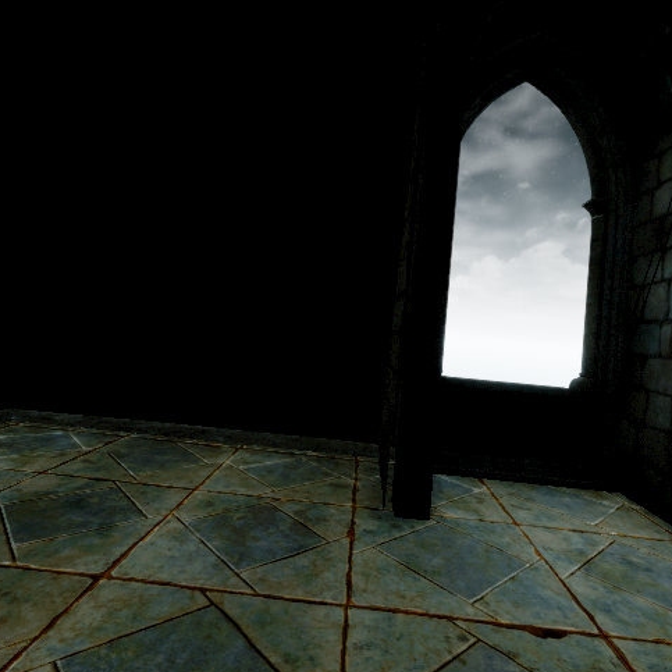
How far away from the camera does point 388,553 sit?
8.99 ft

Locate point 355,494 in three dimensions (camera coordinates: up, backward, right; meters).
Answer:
(-1.28, -3.65, 0.16)

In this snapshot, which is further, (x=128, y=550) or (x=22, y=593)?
(x=128, y=550)

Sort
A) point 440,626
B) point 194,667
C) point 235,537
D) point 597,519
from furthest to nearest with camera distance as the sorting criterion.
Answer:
1. point 597,519
2. point 235,537
3. point 440,626
4. point 194,667

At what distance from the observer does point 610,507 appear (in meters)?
3.85

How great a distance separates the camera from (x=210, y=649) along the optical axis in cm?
185

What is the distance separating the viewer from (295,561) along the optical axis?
2563 millimetres

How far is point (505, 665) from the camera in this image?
1.88 metres

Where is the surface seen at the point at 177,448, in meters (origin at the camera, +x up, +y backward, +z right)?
(-1.11, -4.48, -1.55)

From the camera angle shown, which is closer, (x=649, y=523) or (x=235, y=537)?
(x=235, y=537)

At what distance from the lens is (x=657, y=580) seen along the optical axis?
8.74ft

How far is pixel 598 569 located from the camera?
274cm

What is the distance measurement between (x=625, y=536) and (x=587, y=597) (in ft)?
3.72

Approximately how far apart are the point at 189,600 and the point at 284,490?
1492mm

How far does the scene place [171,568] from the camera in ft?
7.87

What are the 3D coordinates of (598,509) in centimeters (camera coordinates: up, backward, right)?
(-147, -376, 222)

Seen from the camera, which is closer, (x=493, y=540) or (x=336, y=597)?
(x=336, y=597)

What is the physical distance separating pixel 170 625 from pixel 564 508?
3.15 meters

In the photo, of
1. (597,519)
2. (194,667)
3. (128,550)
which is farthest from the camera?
(597,519)

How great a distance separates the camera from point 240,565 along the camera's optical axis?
8.12 feet

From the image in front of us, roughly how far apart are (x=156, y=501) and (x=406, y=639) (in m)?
1.98

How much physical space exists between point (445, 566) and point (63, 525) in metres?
2.27

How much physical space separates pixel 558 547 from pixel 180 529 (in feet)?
8.06
